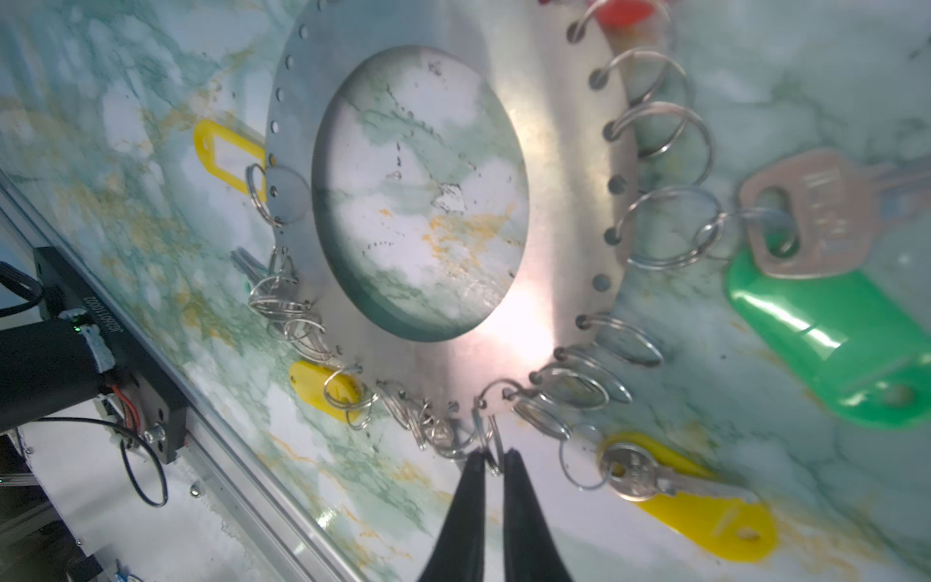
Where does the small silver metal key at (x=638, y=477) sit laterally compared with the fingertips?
4.6 centimeters right.

